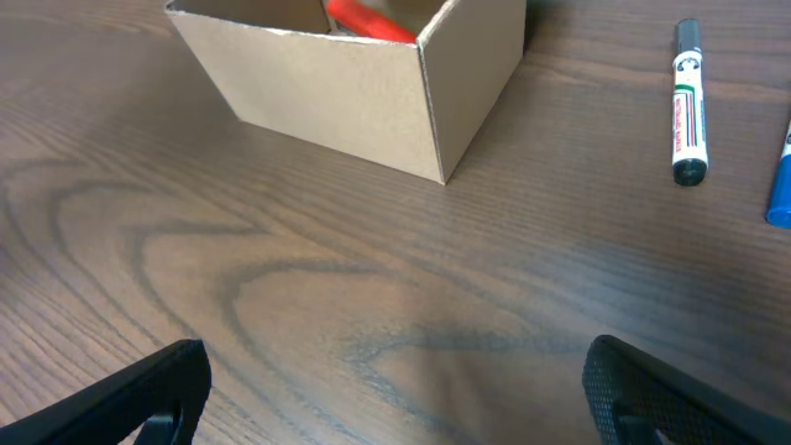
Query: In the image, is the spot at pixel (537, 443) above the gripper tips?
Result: no
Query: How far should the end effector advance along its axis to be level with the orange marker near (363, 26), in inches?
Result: 11 in
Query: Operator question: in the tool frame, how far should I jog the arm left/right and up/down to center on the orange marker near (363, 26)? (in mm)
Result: 24 mm left / 80 mm up
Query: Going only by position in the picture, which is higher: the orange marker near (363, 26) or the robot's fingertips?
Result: the orange marker near (363, 26)
